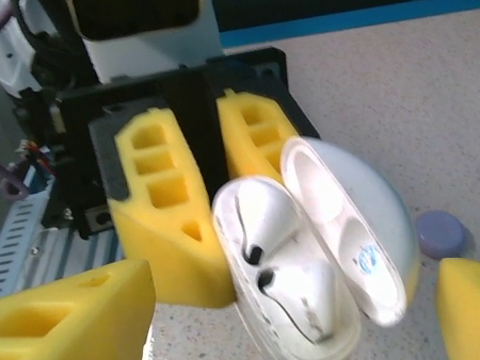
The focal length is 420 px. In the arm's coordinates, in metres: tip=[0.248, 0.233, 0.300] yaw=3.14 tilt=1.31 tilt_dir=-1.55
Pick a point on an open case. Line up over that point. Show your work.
Open case: pixel (302, 318)
Where the gripper would land: (293, 280)
Offset right in the image ≈ 0.002 m
Offset up in the image ≈ -0.009 m
Image right, in the arm's axes = (cos(yaw), sin(yaw)) = (cos(3.14), sin(3.14)) = (-1.000, 0.002)
Image up, in the arm's axes = (-sin(yaw), cos(yaw)) = (-0.002, -1.000)
Move = offset right × image right + offset up × image up = 0.002 × (-1.000, 0.002) + (-0.009) × (-0.002, -1.000) = (-0.002, 0.009) m
Goal = tip + move = (0.248, 0.233) + (-0.002, 0.009) = (0.246, 0.242) m
Length of the move = √((-0.002)² + 0.009²) = 0.009 m
Lined up before the move (within 0.02 m)? 0.009 < 0.02, so yes
